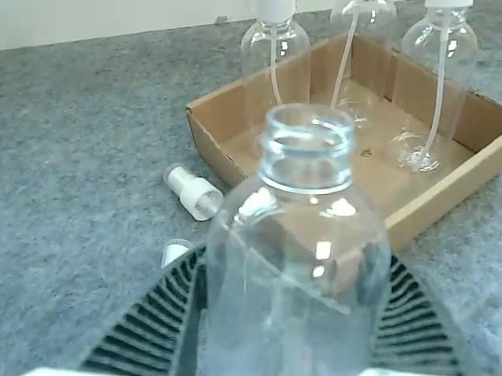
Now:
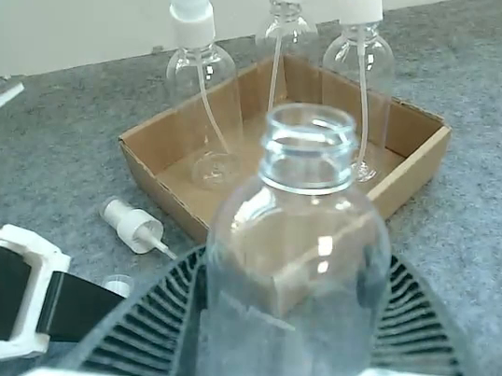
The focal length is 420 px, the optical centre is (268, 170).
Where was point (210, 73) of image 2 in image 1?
[284, 49]
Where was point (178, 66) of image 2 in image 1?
[254, 40]
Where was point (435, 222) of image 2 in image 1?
[498, 220]
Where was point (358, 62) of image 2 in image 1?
[439, 49]
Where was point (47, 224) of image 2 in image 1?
[112, 183]
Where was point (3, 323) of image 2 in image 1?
moved
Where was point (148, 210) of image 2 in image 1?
[209, 179]
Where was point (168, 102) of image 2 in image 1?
[231, 74]
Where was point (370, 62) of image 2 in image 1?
[452, 48]
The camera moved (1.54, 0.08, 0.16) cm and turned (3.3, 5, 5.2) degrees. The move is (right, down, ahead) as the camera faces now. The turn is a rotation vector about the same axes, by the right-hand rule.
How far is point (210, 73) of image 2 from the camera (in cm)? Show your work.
Match in image 1: (284, 49)
Lens distortion: small
Without the rotation = (284, 49) rotated by (-3.3, -5, -5.2) degrees = (238, 75)
Parallax in x = 238 - 210 = 28 px
Pixels from centre = 238 - 268 = -30 px
Depth = (focal length × move right - pixels from centre × move ahead) / parallax = (420 × 1.54 - (-30) × 0.16) / 28 = (646.8 - (-4.8)) / 28 = 651.6 / 28 = 23.3 cm
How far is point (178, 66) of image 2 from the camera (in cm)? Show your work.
Match in image 1: (254, 40)
Lens distortion: small
Without the rotation = (254, 40) rotated by (-3.3, -5, -5.2) degrees = (207, 69)
Parallax in x = 207 - 178 = 29 px
Pixels from centre = 207 - 268 = -61 px
Depth = (focal length × move right - pixels from centre × move ahead) / parallax = (420 × 1.54 - (-61) × 0.16) / 29 = (646.8 - (-9.76)) / 29 = 656.56 / 29 = 22.6 cm
